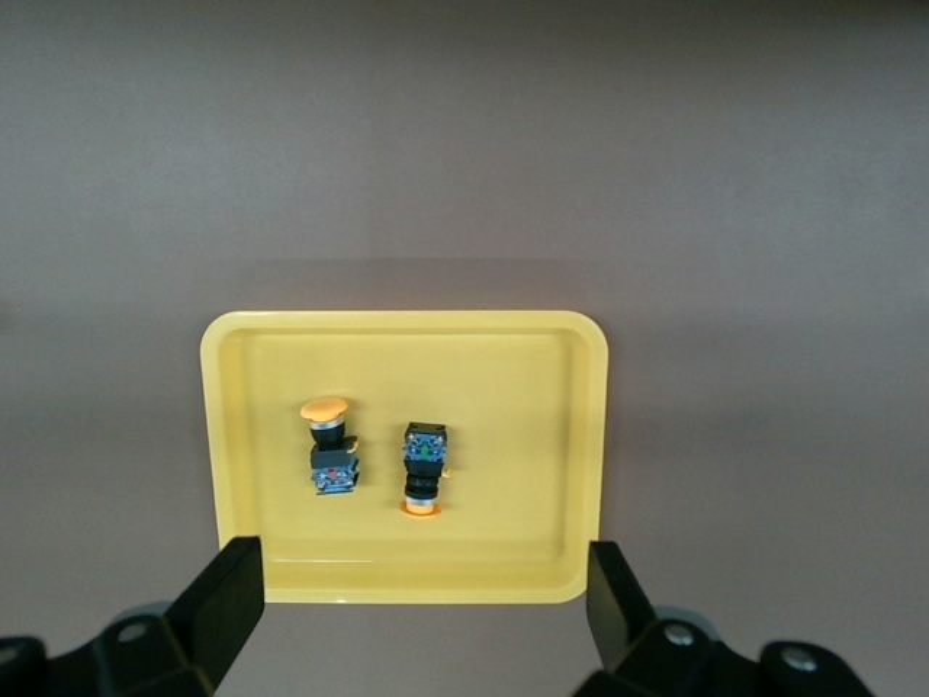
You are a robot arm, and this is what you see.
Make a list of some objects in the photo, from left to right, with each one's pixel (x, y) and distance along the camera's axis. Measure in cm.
small toy figure: [333, 461]; 47.2 cm
small toy figure: [426, 445]; 47.1 cm
yellow tray: [520, 395]; 49.2 cm

